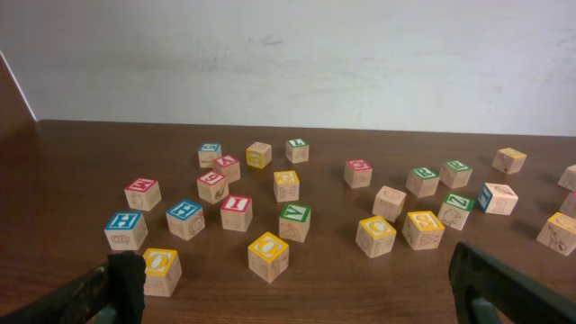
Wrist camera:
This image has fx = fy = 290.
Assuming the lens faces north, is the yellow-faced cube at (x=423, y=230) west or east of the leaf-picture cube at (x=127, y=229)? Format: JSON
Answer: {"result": "east"}
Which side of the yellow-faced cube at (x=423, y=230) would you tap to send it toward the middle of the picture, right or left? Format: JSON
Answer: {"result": "right"}
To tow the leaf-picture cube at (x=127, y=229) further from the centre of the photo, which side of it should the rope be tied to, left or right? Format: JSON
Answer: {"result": "left"}
